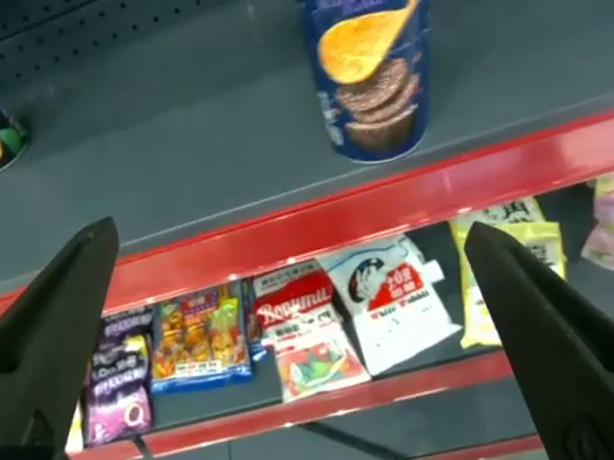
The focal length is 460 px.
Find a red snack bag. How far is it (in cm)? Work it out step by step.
Pixel: (299, 321)
Edges: (268, 342), (339, 320)
Span in pixels = √((339 − 268)² + (342 − 320)²) = 74 px
Actual span ≈ 10.7 cm
Distance = focal length × actual span / span in pixels = 460 × 10.7 / 74 = 66.5 cm
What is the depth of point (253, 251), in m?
0.307
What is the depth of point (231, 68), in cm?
39.9
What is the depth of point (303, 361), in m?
0.645
